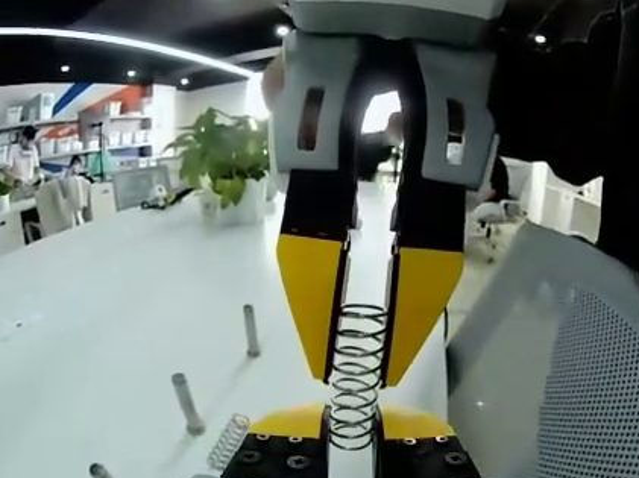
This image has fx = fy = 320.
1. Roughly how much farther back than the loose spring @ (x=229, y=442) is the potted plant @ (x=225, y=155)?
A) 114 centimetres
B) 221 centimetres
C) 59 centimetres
C
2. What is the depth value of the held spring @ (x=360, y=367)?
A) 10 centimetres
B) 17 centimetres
A
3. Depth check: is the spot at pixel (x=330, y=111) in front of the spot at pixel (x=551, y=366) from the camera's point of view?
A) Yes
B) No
A
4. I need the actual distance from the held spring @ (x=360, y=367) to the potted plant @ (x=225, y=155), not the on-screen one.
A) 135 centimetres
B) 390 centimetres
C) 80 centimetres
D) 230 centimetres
C
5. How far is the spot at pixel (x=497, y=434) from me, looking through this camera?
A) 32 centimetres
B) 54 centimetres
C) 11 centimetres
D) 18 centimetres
D
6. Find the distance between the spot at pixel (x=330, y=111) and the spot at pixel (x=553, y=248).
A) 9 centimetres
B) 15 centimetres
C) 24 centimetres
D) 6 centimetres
C
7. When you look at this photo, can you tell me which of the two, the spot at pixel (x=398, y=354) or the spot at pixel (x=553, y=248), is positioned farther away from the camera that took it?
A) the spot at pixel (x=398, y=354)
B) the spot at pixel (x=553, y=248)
B
